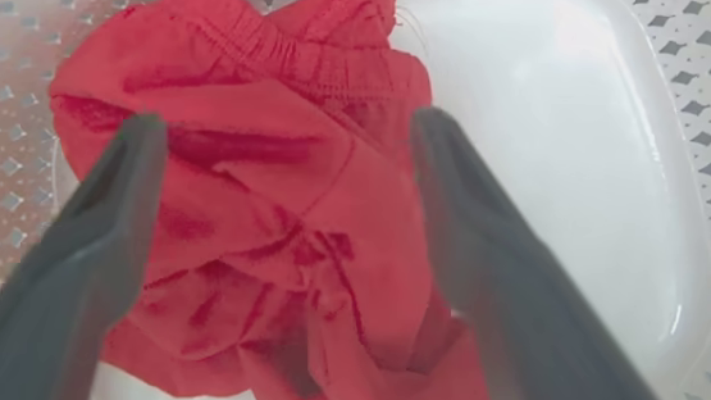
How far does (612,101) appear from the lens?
28.2cm

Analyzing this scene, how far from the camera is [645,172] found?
287mm

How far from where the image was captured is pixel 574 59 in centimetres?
27.8

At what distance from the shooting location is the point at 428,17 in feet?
0.878

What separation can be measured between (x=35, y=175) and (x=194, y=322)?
69mm

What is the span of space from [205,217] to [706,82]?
0.210 metres

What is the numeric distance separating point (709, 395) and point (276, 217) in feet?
0.638

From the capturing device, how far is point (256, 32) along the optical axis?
0.192 metres

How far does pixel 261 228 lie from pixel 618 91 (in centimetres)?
18.1

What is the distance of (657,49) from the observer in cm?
27.4

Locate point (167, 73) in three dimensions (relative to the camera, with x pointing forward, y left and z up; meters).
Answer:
(0.186, 0.058, 0.038)

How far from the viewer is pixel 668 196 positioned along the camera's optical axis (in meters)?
0.288

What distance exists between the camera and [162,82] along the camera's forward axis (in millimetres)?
186

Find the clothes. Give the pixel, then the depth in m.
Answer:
(282, 223), 0.181 m

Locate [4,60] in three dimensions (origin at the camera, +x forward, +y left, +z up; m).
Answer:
(0.171, 0.101, 0.039)
